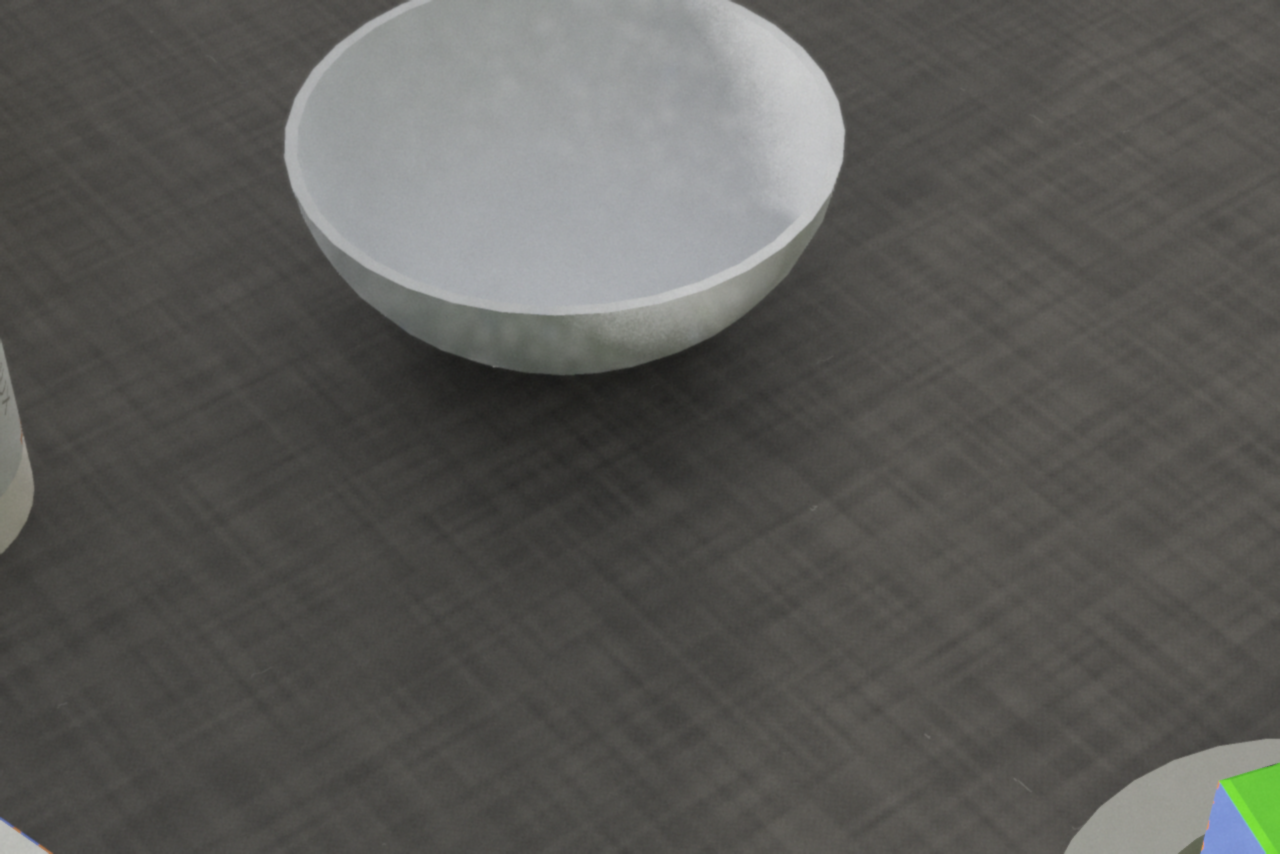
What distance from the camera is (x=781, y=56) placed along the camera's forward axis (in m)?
0.651

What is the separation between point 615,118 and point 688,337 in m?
0.105

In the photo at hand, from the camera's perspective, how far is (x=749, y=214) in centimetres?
65.5

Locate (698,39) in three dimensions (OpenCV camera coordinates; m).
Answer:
(0.015, -0.101, 0.670)

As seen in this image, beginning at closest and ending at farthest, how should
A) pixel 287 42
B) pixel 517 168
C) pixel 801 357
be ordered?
pixel 801 357, pixel 517 168, pixel 287 42

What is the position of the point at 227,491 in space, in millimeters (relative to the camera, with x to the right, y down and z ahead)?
(-97, 15, 603)

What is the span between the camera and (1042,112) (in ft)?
2.319

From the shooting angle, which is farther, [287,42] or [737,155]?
[287,42]

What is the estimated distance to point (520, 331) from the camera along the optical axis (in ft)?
1.908

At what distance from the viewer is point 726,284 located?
23.04 inches

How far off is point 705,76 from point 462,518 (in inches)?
5.80

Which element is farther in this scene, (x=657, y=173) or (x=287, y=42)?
(x=287, y=42)

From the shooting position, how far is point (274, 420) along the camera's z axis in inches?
24.41

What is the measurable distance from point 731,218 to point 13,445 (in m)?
0.191

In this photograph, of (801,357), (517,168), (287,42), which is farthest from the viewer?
(287,42)

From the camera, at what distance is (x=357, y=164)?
0.653m

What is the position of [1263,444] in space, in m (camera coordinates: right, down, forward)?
(0.149, 0.004, 0.613)

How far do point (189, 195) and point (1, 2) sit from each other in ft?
0.362

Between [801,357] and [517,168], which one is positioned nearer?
[801,357]

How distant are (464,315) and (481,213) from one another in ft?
0.304

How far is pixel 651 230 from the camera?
66.5 cm

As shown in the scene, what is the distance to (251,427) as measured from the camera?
2.029ft

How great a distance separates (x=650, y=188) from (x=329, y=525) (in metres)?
0.139
